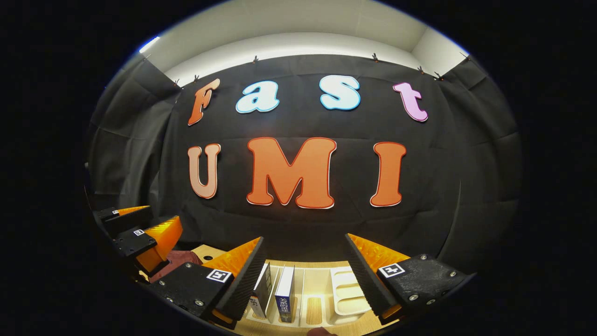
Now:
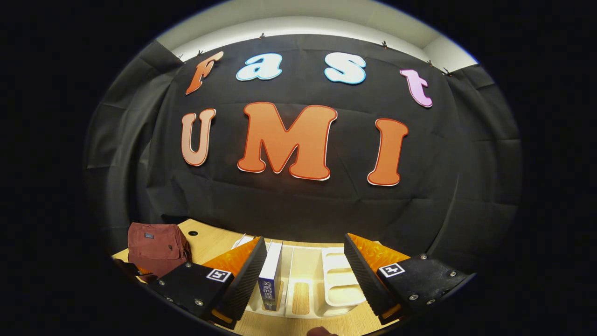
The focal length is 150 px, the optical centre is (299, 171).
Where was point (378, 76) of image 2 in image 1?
[372, 96]
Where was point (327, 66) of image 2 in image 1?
[322, 92]
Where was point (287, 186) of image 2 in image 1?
[295, 215]
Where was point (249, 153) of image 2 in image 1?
[257, 188]
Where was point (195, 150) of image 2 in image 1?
[204, 184]
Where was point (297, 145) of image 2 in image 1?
[301, 178]
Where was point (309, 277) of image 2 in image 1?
[321, 293]
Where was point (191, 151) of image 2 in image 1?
[201, 185]
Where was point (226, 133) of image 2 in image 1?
[233, 168]
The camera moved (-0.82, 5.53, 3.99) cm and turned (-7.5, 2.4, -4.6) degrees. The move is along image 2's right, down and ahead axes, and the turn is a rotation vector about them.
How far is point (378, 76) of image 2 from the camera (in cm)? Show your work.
Same point in image 1: (372, 96)
Lens distortion: too large to triangulate
Estimated depth ≈ 47.1 cm
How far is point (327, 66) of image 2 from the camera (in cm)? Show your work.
Same point in image 1: (322, 92)
Lens distortion: too large to triangulate
Estimated depth ≈ 49.6 cm
